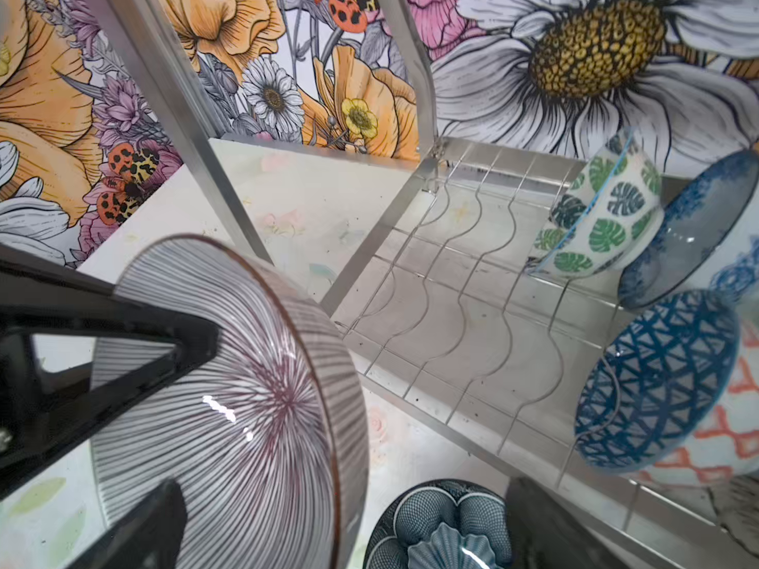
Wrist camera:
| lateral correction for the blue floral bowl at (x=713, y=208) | Right |
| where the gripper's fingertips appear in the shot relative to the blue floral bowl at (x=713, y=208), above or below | Below |
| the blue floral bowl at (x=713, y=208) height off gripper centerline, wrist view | 3 cm up |
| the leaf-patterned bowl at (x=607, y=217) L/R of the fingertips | Right |
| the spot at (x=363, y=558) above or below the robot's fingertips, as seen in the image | Below |
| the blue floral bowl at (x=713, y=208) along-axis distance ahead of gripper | 21 cm |
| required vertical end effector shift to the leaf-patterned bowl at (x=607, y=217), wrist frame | 3 cm up |
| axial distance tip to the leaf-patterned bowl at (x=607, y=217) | 17 cm |
